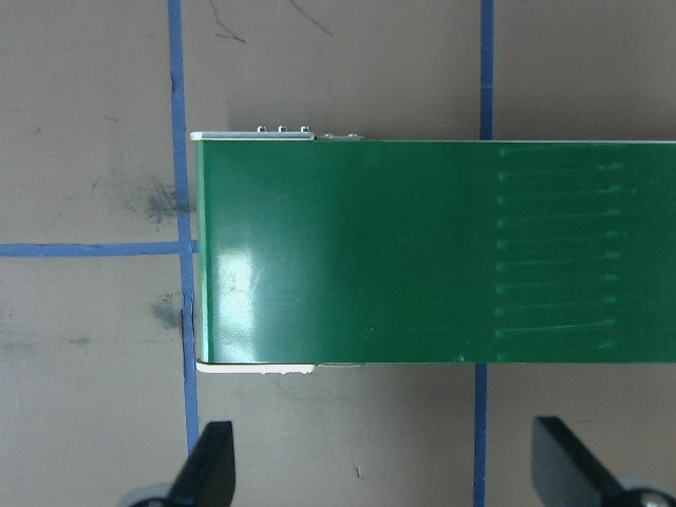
closer to camera: point 210,158 or point 238,430?
point 210,158

Compute the norm of the vector from point 39,202 to point 158,480. [mm]
251 mm

How far is point 499,438 from me, looking through this camera, in mm?
411 mm

From this vantage point, how far off is point 39,202, in mm?
392 mm

How far off is point 183,188 from whoever took this picture, in mm?
391 mm

Is point 372,225 further away from the camera than point 158,480?
no

